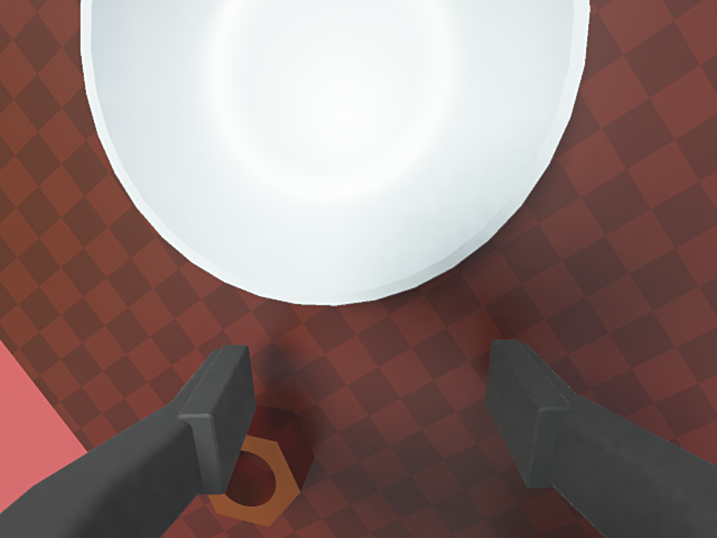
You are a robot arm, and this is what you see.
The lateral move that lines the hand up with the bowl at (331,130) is 1 cm left.
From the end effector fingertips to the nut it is 6 cm.
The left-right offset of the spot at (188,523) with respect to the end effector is 7 cm left.
